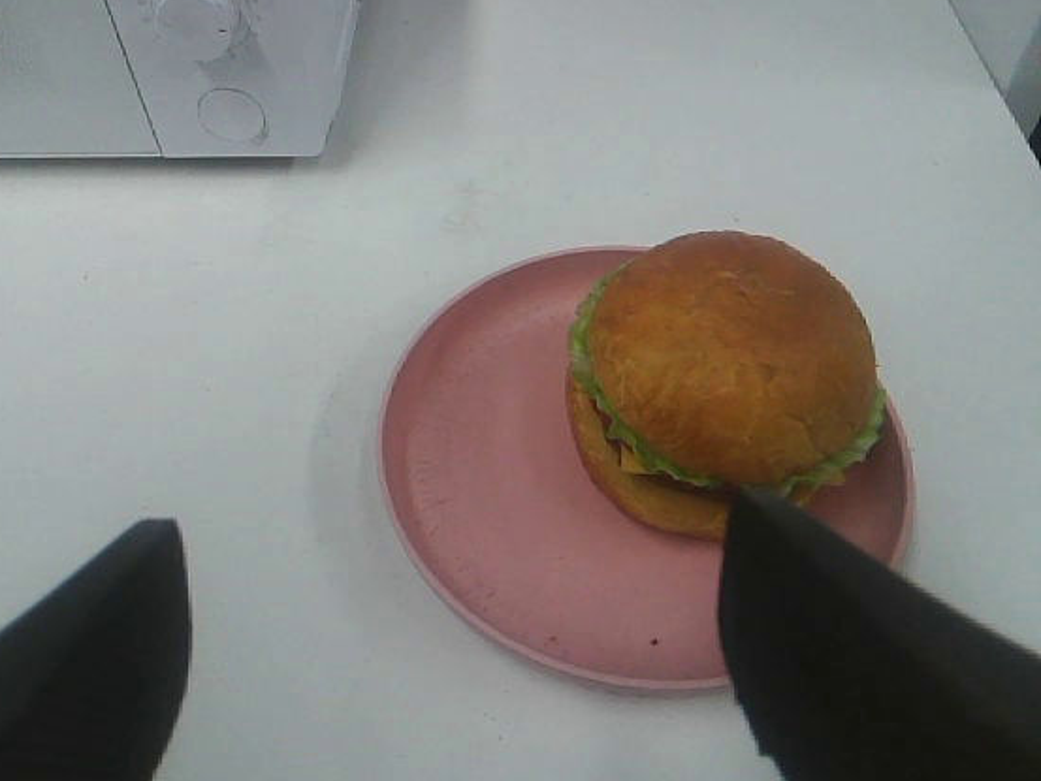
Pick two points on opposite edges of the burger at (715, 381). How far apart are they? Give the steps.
Real span ~ 12.0 cm
Edges: (574, 440), (865, 320)
Apparent span = sqrt((865 - 574)**2 + (440 - 320)**2) = 315 px
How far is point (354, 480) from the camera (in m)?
0.41
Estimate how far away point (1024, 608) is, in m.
0.36
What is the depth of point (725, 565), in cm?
11.9
